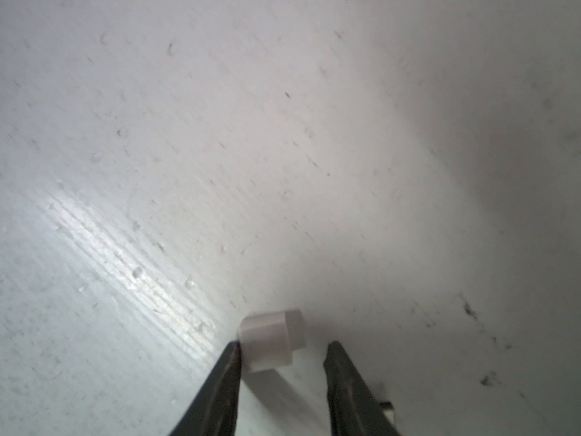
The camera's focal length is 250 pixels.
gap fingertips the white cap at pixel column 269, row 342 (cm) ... 1.0
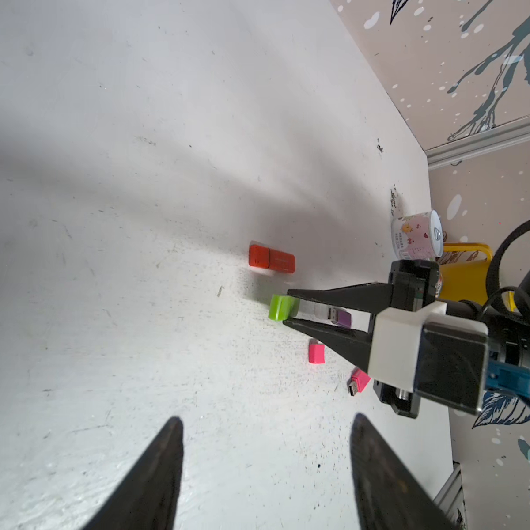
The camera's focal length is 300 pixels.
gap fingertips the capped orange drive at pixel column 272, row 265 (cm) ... 16.8
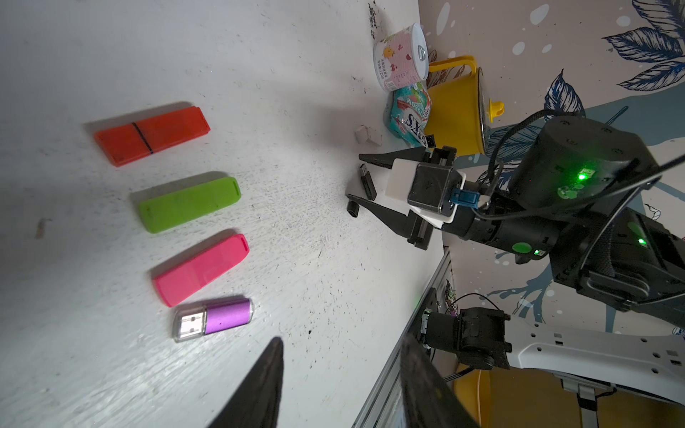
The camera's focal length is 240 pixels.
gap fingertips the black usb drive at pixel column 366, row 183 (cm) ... 25.1
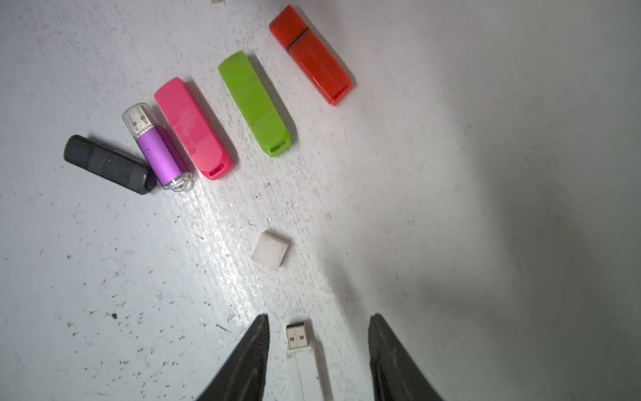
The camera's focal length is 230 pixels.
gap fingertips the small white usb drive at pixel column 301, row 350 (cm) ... 6.0
